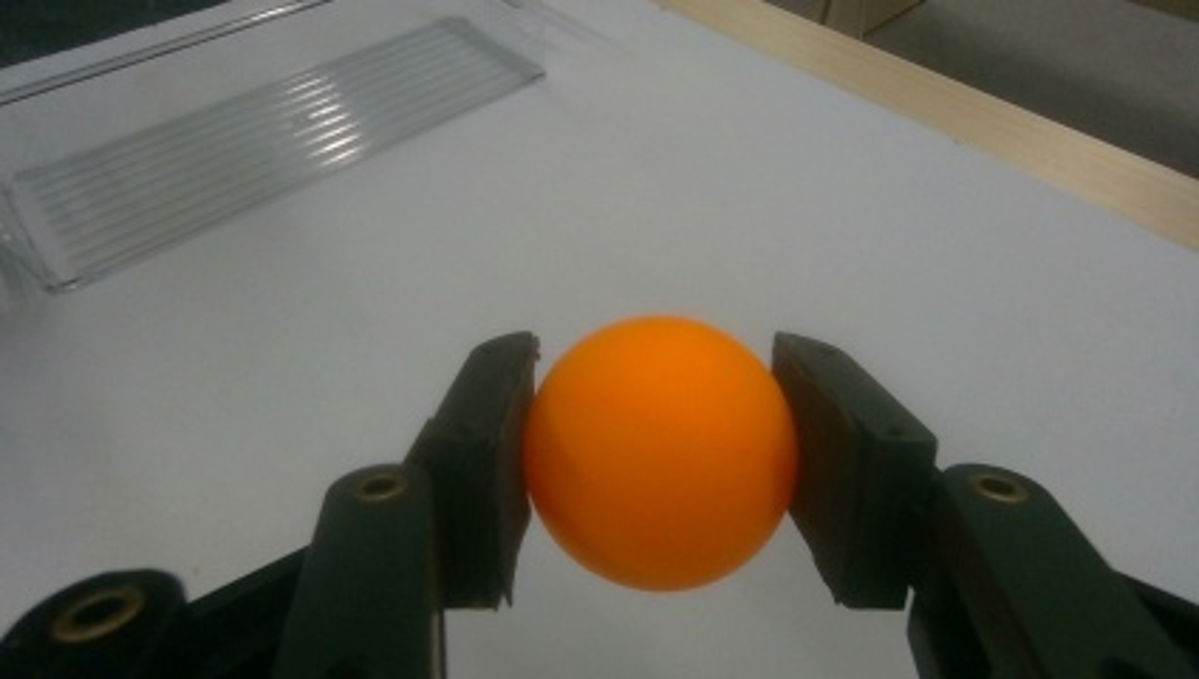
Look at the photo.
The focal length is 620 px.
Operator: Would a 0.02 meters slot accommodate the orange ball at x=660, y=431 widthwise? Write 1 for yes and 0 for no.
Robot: 0
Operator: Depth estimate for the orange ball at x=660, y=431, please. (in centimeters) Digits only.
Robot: 7.5
